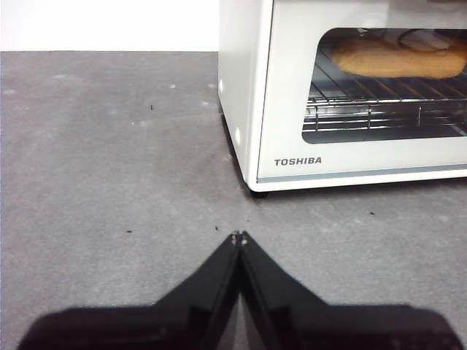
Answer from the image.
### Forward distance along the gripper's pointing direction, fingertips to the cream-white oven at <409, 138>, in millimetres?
167mm.

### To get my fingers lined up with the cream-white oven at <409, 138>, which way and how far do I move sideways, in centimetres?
Right: 14.2cm.

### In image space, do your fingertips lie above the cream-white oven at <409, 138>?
No.

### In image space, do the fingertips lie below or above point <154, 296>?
Above.

